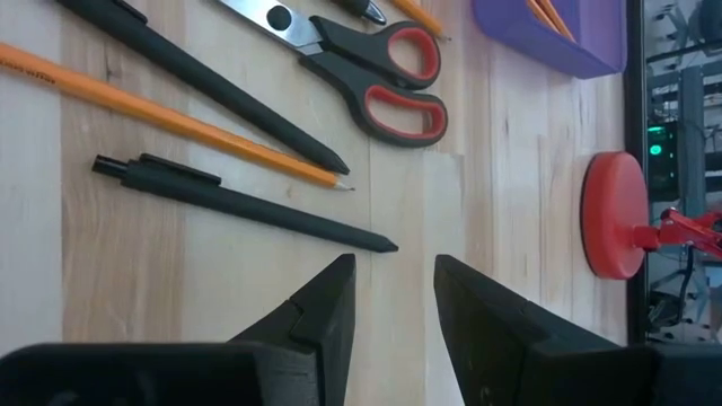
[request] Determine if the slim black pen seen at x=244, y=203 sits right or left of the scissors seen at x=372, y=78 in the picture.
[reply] left
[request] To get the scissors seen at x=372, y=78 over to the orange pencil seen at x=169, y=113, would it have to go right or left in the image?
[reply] left
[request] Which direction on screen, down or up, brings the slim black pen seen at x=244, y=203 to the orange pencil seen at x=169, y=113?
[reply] up
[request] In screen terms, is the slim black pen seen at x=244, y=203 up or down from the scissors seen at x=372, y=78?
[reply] down
